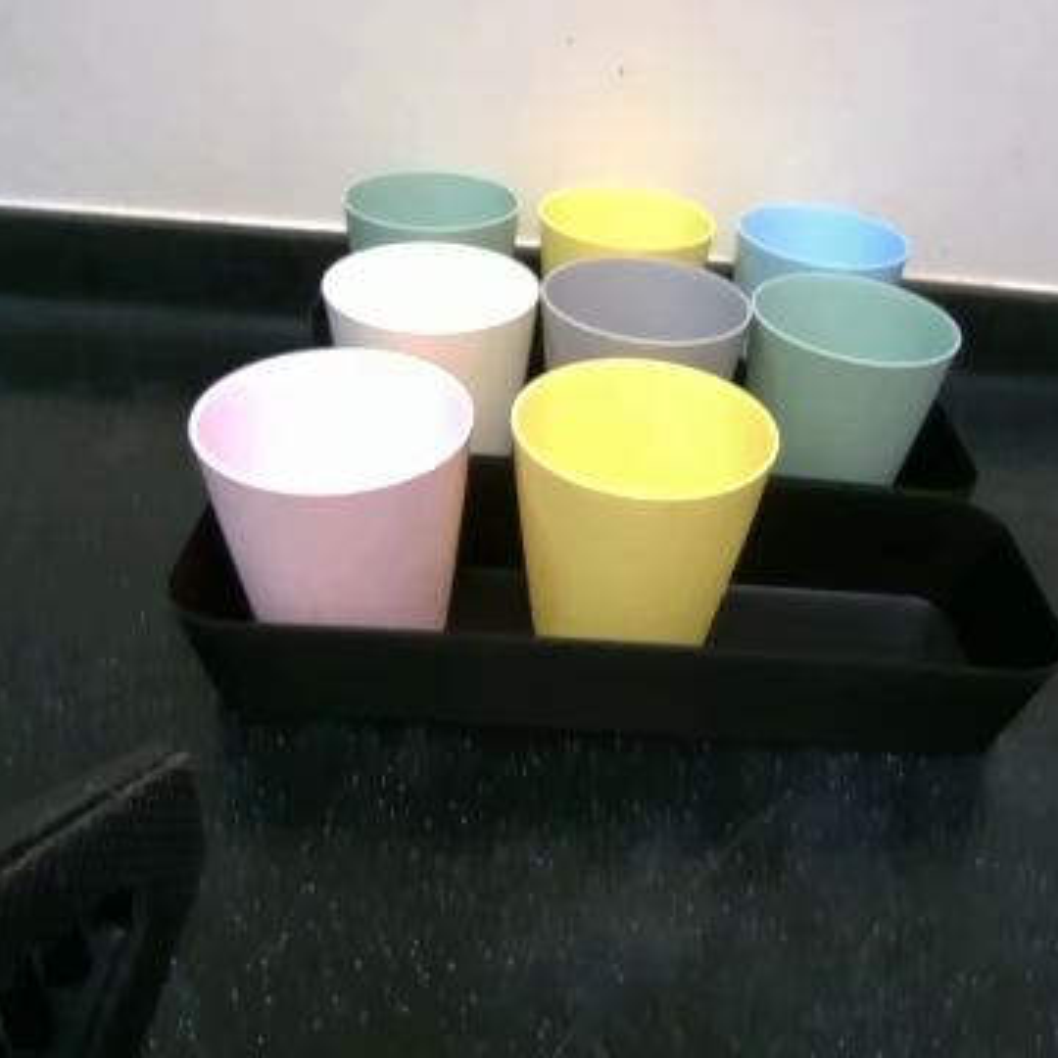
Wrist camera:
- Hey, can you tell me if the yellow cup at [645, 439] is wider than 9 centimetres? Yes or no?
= No.
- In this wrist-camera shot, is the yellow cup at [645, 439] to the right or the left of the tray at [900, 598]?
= left
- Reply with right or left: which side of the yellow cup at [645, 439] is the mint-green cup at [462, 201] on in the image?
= left
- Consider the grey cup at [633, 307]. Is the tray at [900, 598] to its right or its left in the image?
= right
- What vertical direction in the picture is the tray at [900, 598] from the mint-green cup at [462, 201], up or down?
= down
